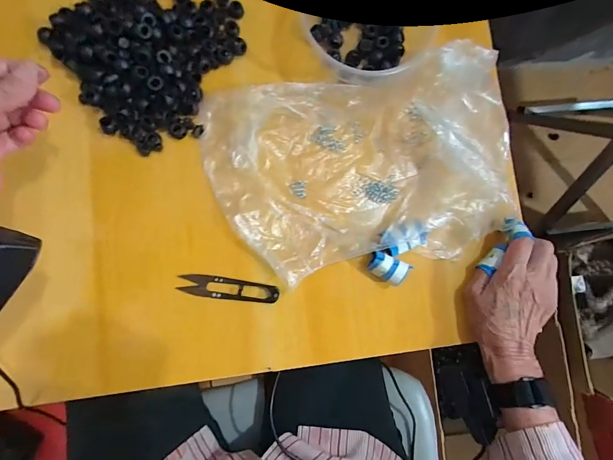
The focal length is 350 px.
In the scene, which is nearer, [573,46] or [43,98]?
[43,98]

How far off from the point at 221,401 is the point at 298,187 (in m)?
0.304

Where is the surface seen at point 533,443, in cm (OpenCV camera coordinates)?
(20.0, 18.7, 30.4)

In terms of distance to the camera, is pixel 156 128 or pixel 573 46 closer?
pixel 156 128

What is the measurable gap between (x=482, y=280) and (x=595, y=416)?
862mm

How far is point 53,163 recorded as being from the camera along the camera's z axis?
362 millimetres

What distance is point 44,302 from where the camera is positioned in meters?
0.344

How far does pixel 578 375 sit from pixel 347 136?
0.642 m

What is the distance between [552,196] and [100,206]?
0.951m

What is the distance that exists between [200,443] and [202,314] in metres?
0.167

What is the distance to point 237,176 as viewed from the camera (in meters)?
0.368

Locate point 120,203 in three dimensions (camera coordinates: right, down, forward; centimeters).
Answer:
(-19.5, -2.8, 36.5)

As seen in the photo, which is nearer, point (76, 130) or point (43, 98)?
point (43, 98)

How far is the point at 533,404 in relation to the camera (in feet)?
1.040

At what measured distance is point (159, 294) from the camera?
354mm

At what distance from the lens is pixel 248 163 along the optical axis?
369 mm

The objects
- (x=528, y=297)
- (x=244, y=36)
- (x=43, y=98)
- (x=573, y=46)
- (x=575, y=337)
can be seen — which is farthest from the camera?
(x=573, y=46)

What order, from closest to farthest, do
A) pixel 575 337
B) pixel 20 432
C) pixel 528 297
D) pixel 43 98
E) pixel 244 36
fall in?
pixel 43 98 → pixel 528 297 → pixel 244 36 → pixel 20 432 → pixel 575 337

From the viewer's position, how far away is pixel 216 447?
16.01 inches

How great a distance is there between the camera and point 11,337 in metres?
0.337

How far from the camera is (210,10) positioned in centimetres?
38.3

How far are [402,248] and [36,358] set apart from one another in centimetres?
38.1

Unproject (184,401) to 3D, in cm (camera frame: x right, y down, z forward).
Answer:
(-15.5, 21.9, 44.0)
